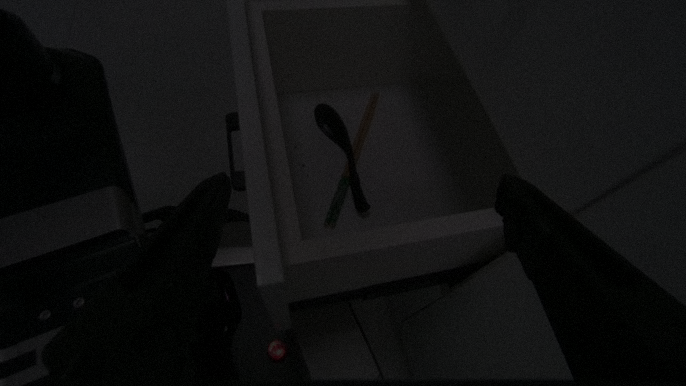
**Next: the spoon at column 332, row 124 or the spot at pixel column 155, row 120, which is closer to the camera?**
spoon at column 332, row 124

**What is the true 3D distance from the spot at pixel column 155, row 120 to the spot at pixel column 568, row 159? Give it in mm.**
990

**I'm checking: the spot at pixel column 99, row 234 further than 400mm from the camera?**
No

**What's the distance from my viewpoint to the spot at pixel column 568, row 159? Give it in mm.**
210

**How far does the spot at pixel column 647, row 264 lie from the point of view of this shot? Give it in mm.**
170

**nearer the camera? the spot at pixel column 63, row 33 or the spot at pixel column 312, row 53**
spot at pixel column 312, row 53

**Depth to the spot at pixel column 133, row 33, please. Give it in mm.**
1106

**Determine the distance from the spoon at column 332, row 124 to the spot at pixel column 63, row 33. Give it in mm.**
1151

